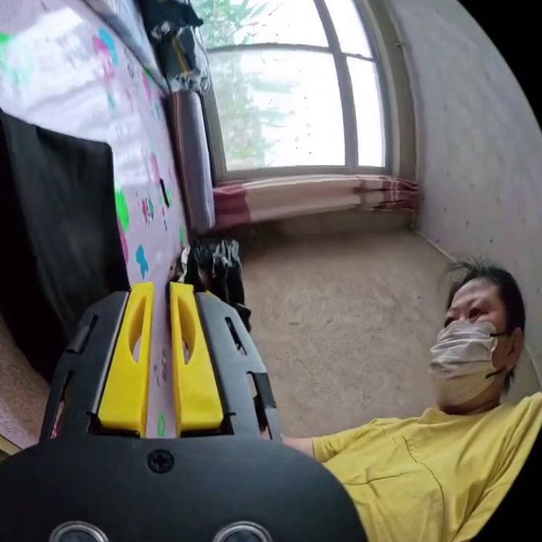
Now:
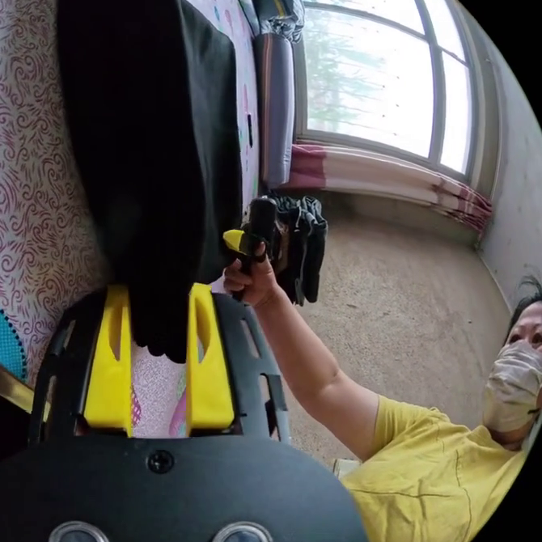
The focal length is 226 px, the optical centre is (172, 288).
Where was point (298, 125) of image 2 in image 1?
[218, 170]
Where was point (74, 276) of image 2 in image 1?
[6, 364]
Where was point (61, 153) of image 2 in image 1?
out of view
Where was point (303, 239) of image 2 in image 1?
[223, 282]
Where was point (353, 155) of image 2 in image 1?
[271, 186]
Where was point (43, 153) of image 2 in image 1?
out of view
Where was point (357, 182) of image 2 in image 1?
[280, 208]
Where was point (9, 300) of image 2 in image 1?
out of view
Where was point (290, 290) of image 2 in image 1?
hidden
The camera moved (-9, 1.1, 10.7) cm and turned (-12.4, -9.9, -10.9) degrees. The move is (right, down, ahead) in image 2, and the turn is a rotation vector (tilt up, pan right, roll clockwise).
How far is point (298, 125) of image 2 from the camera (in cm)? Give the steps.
Match in image 1: (218, 170)
Lens distortion: too large to triangulate
Depth ≈ 152.3 cm
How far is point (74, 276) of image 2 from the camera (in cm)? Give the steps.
Match in image 1: (6, 364)
Lens distortion: too large to triangulate
Depth ≈ 12.8 cm
